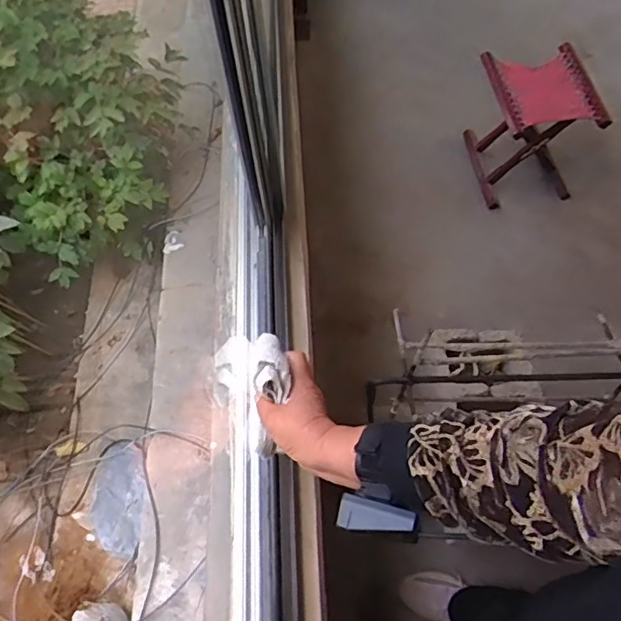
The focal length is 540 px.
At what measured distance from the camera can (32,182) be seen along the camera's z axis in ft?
5.330

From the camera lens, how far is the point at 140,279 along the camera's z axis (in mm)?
1885

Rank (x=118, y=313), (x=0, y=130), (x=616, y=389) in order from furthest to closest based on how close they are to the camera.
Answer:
(x=118, y=313) → (x=0, y=130) → (x=616, y=389)

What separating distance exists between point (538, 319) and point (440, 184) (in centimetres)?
57.1

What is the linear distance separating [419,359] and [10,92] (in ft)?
4.781

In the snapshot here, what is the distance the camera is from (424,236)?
1.600 meters

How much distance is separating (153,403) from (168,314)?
0.958 feet

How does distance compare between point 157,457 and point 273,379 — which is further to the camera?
point 157,457

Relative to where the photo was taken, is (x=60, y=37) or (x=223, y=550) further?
(x=60, y=37)

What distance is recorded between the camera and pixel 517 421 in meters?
0.404

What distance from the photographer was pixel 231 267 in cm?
86.7

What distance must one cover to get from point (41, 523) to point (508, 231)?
5.223ft

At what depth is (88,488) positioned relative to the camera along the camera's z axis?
1.558 m

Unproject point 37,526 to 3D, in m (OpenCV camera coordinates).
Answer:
(-0.791, 0.627, 1.541)

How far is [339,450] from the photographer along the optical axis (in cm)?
49.1

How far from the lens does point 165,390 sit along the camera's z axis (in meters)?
1.538

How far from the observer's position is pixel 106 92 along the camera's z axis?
1605 millimetres

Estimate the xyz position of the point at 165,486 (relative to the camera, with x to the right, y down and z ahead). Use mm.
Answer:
(-388, 469, 1428)

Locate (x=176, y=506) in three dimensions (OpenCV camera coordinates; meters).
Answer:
(-0.351, 0.514, 1.401)

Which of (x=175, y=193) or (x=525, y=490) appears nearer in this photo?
(x=525, y=490)

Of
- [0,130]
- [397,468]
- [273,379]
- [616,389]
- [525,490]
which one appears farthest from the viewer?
[0,130]

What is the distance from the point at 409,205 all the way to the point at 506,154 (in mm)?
321

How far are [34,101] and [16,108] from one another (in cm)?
8.9
